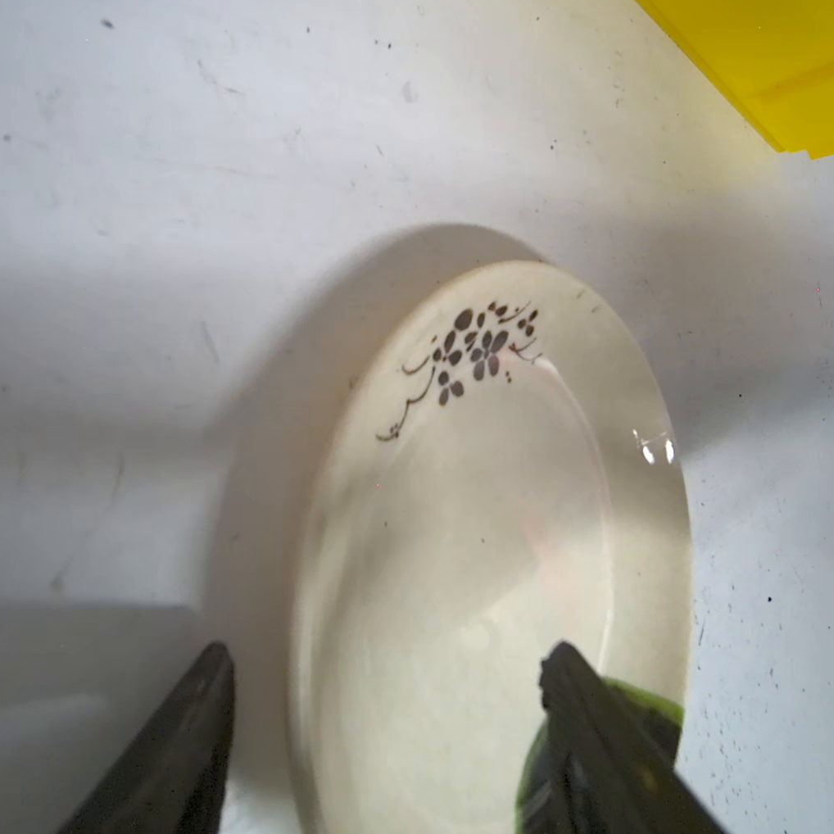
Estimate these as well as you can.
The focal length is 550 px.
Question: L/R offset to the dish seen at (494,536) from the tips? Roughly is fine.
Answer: right: 3 centimeters

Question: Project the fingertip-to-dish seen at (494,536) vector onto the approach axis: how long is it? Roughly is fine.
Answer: 5 centimeters

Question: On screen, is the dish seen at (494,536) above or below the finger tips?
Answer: above

